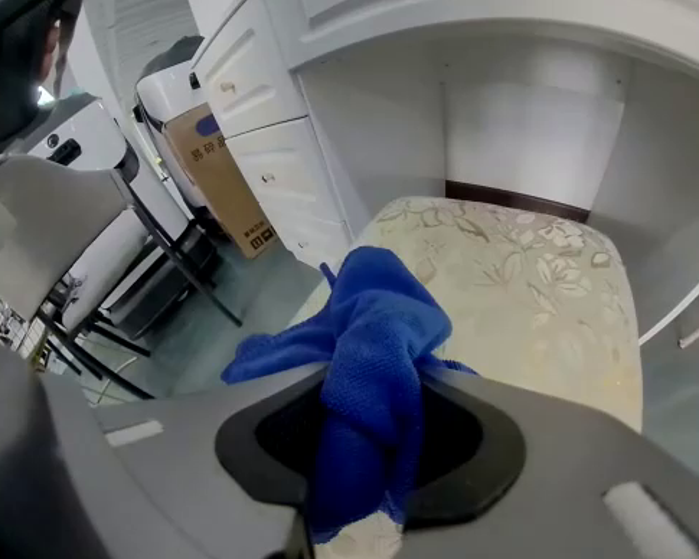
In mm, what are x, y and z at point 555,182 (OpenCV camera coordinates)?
(705, -319, 508)

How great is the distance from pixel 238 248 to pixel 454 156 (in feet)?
3.411

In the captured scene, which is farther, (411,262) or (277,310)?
(277,310)

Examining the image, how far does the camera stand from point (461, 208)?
0.182 metres

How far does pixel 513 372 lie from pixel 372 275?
0.312 feet

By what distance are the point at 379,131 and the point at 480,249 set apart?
0.410 metres

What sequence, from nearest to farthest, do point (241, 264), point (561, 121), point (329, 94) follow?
point (329, 94)
point (561, 121)
point (241, 264)

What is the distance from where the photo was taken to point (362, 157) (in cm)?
41.4

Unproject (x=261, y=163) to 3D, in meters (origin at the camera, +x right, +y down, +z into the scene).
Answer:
(-0.226, -0.282, 0.484)

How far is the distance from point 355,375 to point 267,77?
0.434m

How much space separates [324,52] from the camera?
18.5 cm

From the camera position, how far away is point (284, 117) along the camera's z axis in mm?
316

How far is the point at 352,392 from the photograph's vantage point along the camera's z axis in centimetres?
8.1

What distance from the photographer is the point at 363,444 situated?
77mm

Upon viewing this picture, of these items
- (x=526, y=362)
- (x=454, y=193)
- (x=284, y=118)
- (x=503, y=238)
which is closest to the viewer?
(x=526, y=362)

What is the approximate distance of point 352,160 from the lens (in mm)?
398

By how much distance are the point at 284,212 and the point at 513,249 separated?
591mm

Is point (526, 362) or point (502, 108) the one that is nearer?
point (526, 362)

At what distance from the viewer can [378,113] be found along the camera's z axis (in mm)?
386

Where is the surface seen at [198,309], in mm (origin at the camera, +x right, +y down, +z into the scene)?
(-696, 148, 922)

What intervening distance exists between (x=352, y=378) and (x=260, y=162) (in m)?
0.560

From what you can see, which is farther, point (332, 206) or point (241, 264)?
point (241, 264)

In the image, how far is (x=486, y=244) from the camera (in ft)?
0.485
